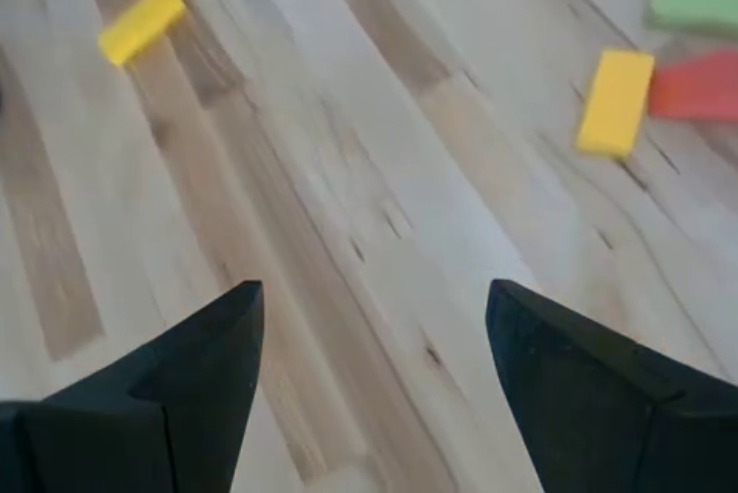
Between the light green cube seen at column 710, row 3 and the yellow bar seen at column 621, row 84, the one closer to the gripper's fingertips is the yellow bar.
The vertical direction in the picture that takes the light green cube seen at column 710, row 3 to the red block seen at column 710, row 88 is down.
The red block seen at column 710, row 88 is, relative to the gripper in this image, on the right.
